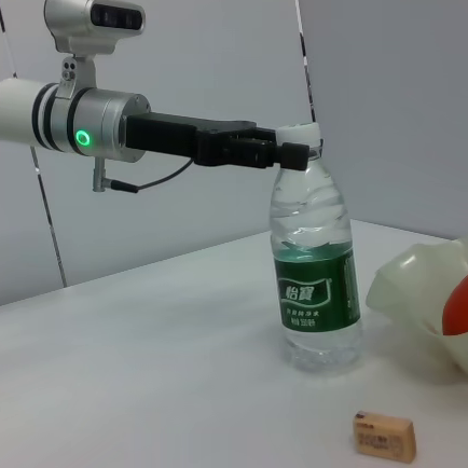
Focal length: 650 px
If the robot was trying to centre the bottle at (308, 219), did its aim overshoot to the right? No
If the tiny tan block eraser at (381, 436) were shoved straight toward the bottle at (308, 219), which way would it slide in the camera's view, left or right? Left
